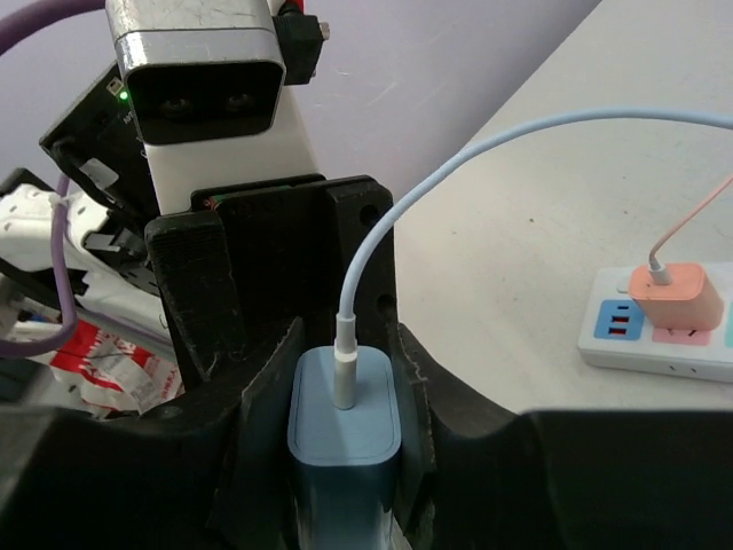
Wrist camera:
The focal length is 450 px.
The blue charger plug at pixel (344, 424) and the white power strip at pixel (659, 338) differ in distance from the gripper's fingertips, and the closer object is the blue charger plug.
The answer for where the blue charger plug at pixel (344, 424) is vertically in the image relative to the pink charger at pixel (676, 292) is down.
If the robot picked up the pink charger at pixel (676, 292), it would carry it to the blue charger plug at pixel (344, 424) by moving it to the left in the frame.
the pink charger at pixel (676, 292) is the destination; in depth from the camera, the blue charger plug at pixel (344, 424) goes farther
